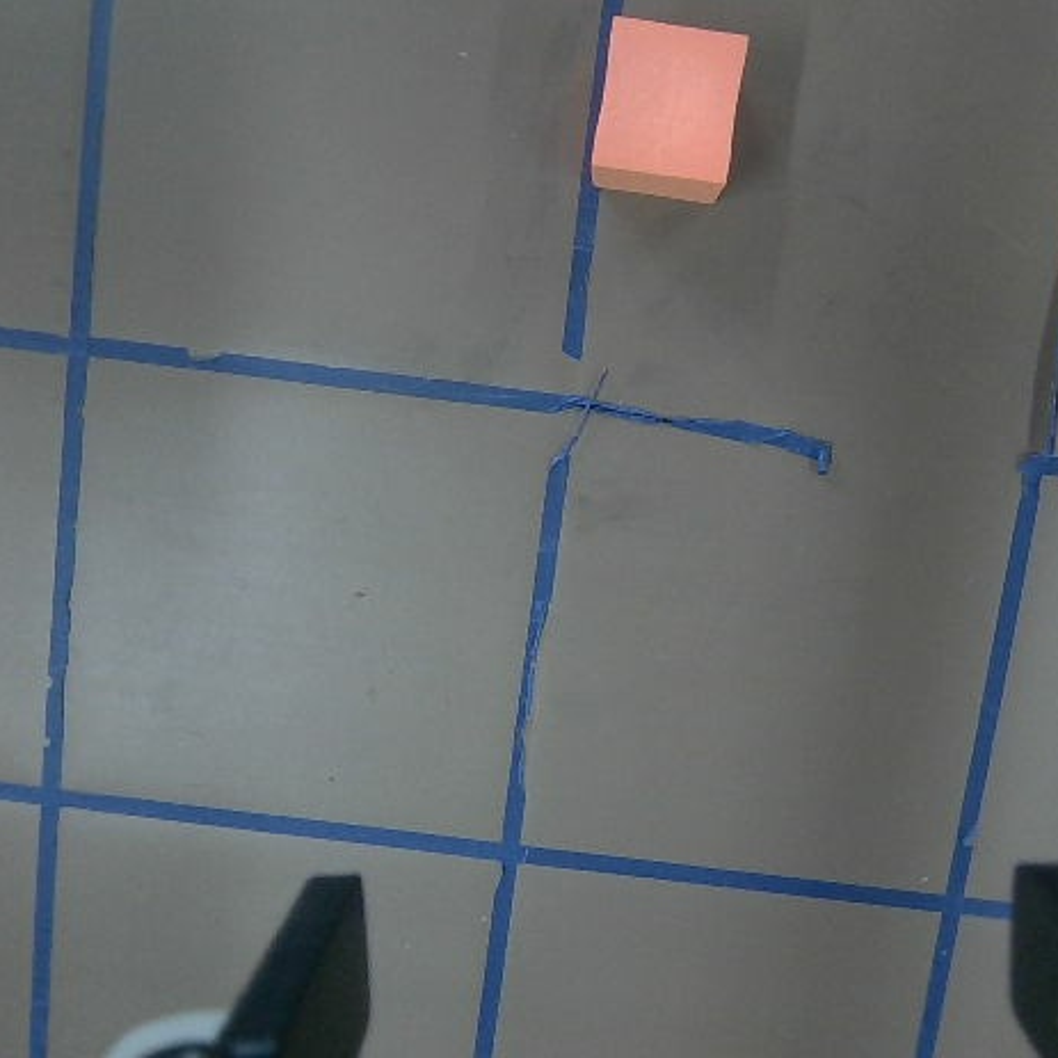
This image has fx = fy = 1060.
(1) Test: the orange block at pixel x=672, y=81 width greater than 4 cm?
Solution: yes
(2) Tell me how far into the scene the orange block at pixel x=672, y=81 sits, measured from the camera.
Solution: Estimated at 45.5 cm.
